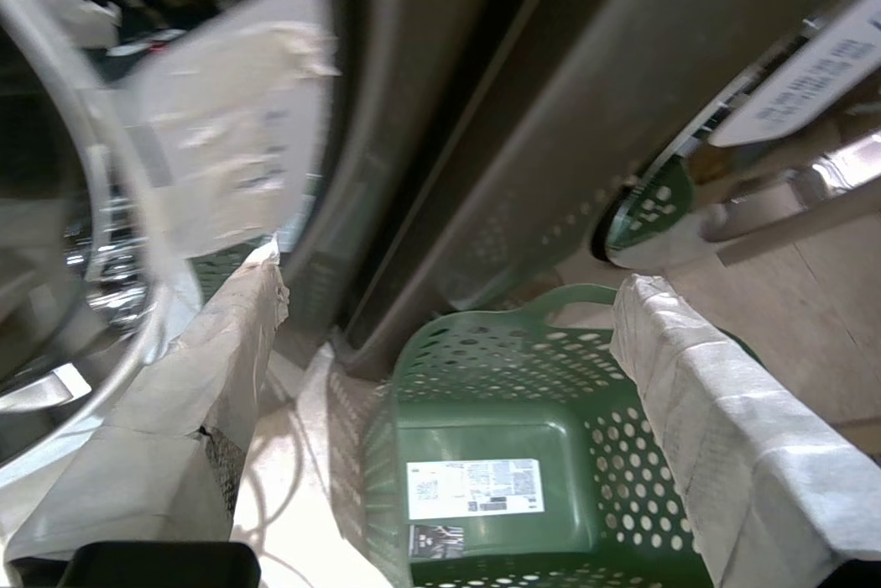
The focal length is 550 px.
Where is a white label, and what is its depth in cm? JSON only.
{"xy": [477, 488], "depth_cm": 74.1}
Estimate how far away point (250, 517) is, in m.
0.663
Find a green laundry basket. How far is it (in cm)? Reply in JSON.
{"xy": [511, 389], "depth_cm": 70.8}
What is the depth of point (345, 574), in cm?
66.4
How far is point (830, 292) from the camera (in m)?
1.070
